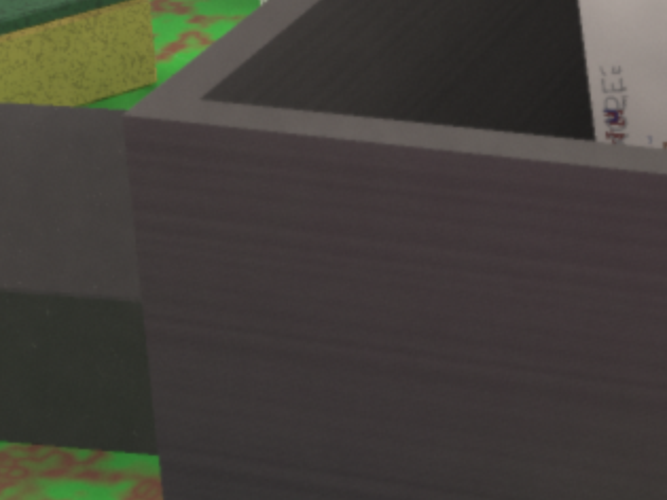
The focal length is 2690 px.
<question>i need the depth for the spot at [500, 81]
I need it in m.</question>
<answer>0.66</answer>
<question>distance camera the spot at [361, 70]
I need it in m.</question>
<answer>0.57</answer>
<question>Any idea how far the spot at [295, 295] is from the spot at [439, 445], in m?</question>
<answer>0.04</answer>
<question>What's the distance to the spot at [267, 443] from the camera position, in m?</question>
<answer>0.52</answer>
<question>Estimate how far from the lens the spot at [439, 445] is. I need it in m.</question>
<answer>0.50</answer>
<question>Measure the spot at [441, 467] to the spot at [361, 70], straight line. I need it in m.</question>
<answer>0.11</answer>
